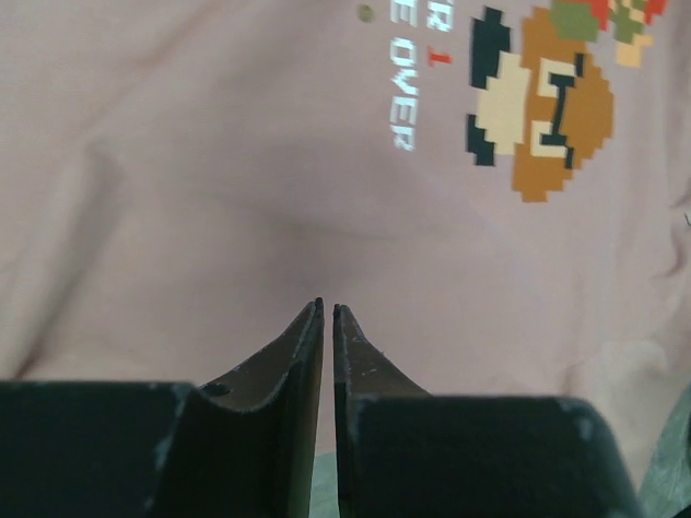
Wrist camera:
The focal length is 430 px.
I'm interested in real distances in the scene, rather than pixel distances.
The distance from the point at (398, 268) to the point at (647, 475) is 330 mm.
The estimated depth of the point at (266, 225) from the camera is 198 mm.
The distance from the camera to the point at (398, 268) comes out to 231 mm.
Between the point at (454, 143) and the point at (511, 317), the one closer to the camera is the point at (454, 143).
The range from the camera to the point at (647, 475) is 369 mm.
